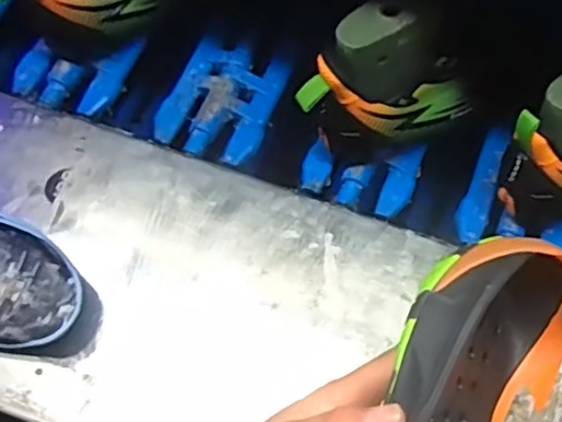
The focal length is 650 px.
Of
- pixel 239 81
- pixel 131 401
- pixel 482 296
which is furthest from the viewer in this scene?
pixel 239 81

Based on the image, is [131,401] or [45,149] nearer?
[131,401]

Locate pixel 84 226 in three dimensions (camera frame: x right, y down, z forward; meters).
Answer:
(-0.151, 0.015, 0.528)

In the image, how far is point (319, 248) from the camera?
505 millimetres

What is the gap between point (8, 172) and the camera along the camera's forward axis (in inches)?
21.90

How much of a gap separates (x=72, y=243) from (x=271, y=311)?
0.16 metres

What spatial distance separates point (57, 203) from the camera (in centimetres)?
54.4

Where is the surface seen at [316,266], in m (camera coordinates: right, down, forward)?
(0.028, 0.043, 0.500)

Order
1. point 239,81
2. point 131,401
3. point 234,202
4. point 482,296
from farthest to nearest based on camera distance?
point 239,81, point 234,202, point 131,401, point 482,296

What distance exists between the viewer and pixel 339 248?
1.658 ft

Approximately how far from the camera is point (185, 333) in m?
0.49

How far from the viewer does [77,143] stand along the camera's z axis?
0.57 metres

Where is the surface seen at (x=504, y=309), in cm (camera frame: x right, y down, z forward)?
(11.1, 4.9, 31.1)

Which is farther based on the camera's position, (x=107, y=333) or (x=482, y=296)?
(x=107, y=333)

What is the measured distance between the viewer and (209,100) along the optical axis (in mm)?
612

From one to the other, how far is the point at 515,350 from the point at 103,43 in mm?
504

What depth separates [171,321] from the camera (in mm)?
490

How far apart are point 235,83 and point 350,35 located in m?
0.18

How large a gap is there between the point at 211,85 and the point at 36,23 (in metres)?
0.17

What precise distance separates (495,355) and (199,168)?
31.5 centimetres

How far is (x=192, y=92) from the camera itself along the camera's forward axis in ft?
2.07

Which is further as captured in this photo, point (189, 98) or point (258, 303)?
point (189, 98)

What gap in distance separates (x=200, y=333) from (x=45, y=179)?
0.18 metres
